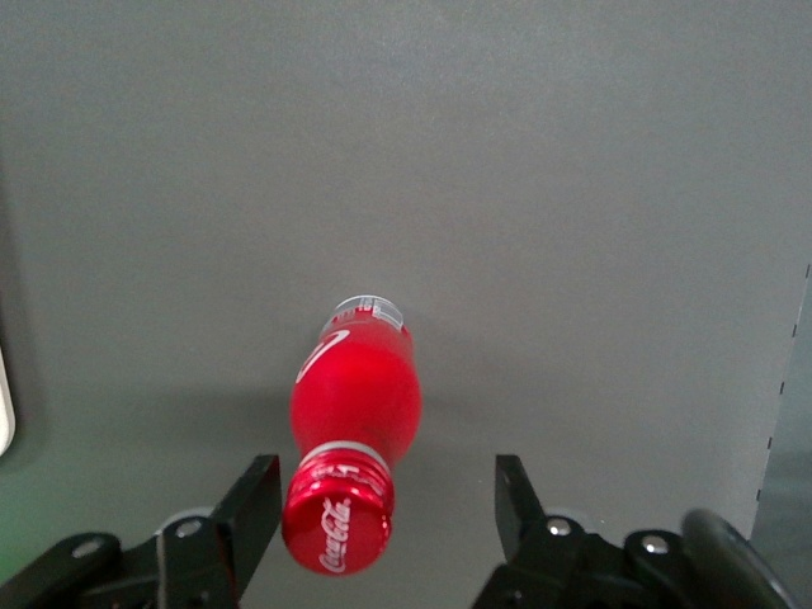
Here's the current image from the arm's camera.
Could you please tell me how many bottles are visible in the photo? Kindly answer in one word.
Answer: One
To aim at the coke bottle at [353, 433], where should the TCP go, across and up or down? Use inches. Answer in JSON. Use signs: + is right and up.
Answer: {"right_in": -0.3, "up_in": 0.7}
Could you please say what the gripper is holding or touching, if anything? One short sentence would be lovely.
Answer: The gripper is open and doesn't appear to be holding anything.
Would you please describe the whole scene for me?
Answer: A red Coca-Cola bottle stands on a plain grey surface, with its red cap towards the camera. The black fingers of a gripper reach in from the bottom corners, and part of a white object shows at the left edge.
